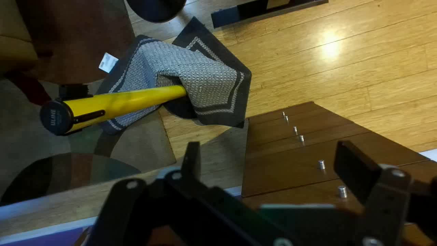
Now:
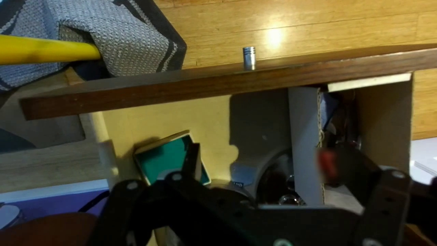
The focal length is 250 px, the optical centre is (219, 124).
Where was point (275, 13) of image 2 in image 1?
[329, 29]
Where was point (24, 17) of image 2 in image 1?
[130, 74]
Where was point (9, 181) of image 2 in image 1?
hidden
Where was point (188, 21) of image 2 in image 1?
[250, 52]
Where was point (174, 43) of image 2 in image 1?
[241, 73]
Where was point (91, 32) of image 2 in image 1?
[180, 76]
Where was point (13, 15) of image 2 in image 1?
[122, 73]
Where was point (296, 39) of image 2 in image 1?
[353, 48]
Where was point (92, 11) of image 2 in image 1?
[177, 60]
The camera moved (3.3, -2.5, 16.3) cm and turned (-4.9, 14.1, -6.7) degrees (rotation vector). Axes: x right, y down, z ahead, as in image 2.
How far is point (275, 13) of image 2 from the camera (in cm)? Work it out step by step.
Match in image 1: (329, 29)
Lens distortion: small
Without the rotation = (329, 29) rotated by (4.9, -14.1, 6.7) degrees = (275, 22)
Shift in y = 22 - 13 = 9 px, too small to triangulate
Depth by eye ≈ 116.4 cm
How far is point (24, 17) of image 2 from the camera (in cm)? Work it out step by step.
Match in image 1: (130, 74)
Lens distortion: small
Without the rotation = (130, 74) rotated by (4.9, -14.1, 6.7) degrees = (58, 27)
Shift in x = 58 - 24 = 34 px
Pixels from centre = 58 - 219 = -161 px
Depth = (focal length * move right - pixels from centre * move ahead) / shift = (250 * 3.3 - (-161) * 16.3) / 34 = (825 - (-2624.3)) / 34 = 3449.3 / 34 = 101.5 cm
